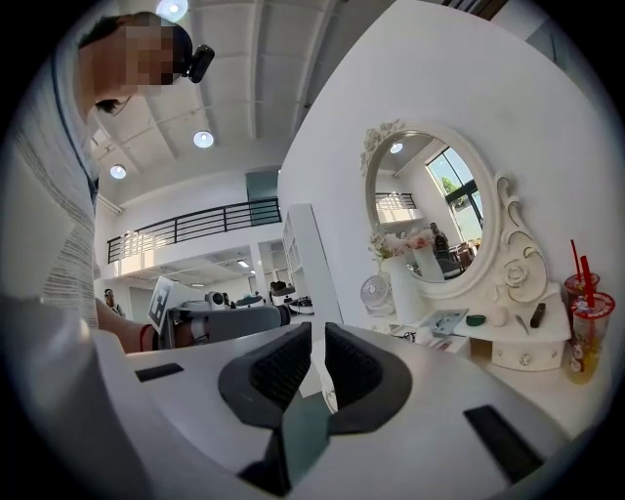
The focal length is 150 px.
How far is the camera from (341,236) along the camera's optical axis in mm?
1148

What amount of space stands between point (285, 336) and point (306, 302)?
1.45 meters

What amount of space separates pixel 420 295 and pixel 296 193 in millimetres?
2105

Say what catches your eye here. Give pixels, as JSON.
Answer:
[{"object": "red cup", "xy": [590, 332]}]

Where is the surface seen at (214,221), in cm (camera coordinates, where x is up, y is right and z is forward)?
(81.6, -286.6, 362.7)

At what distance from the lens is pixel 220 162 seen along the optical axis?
3827mm

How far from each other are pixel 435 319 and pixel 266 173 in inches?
213.34

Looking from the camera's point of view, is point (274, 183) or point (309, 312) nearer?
point (309, 312)

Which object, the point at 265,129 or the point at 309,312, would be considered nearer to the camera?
the point at 309,312

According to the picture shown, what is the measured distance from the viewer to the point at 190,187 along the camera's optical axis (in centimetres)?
367.5

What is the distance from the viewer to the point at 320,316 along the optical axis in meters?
1.33

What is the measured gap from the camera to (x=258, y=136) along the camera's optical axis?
3948 millimetres

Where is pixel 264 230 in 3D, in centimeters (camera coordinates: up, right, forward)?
(51.2, -138.8, 378.5)

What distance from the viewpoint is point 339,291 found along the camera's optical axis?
4.437ft

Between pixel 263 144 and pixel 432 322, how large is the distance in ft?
19.00

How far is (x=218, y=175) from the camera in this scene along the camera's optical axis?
400.5cm

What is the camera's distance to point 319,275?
1432mm
